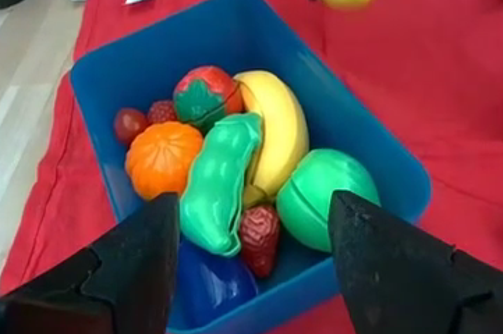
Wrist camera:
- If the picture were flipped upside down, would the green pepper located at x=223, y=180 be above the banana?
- yes
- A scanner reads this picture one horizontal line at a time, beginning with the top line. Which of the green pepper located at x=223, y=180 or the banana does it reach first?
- the banana
